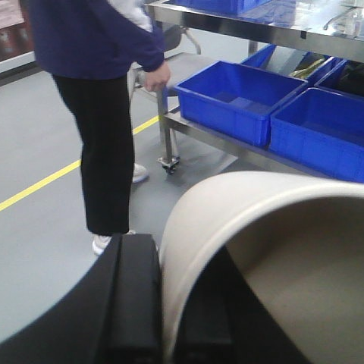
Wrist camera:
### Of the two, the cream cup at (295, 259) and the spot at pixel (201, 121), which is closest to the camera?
It looks like the cream cup at (295, 259) is nearer.

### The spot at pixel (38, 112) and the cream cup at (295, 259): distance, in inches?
Straight line: 112.9 inches.

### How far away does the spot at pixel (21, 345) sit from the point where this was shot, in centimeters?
It's about 6.8 centimeters away.

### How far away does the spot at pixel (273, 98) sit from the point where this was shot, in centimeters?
The depth is 172.0 centimeters.

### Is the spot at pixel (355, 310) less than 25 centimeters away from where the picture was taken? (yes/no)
yes

